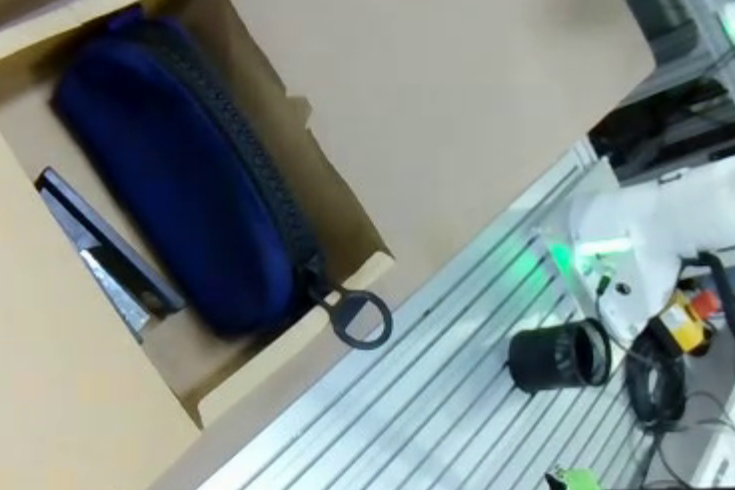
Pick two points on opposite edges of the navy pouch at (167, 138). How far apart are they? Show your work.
True span ≈ 21.3 cm
Edges: (94, 38), (296, 315)
Apparent span = √((296 - 94)² + (315 - 38)²) = 343 px
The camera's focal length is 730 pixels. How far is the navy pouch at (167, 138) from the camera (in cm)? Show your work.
Distance from the camera = focal length × true span / apparent span = 730 × 21.3 / 343 = 45.3 cm
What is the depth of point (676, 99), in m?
2.358
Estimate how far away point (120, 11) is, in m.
0.397
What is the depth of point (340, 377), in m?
0.725
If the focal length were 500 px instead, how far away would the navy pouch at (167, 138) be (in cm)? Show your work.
Distance from the camera = focal length × true span / apparent span = 500 × 21.3 / 343 = 31.0 cm
